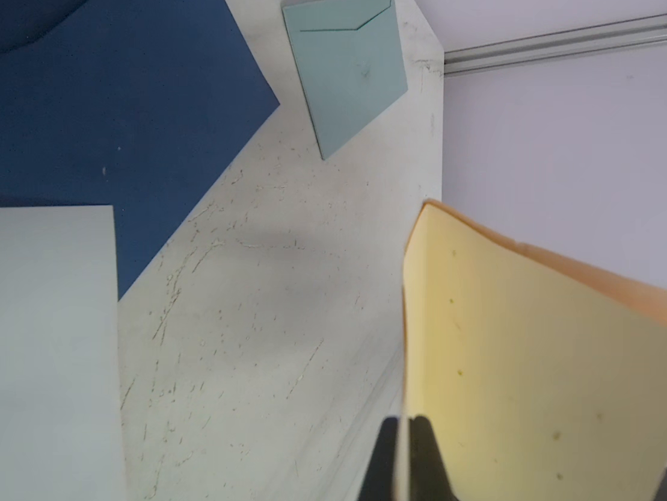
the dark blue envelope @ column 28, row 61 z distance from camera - 17.1 centimetres
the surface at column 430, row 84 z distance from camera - 57.3 centimetres
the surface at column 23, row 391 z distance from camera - 18.0 centimetres
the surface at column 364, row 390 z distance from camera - 41.4 centimetres
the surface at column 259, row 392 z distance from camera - 28.8 centimetres
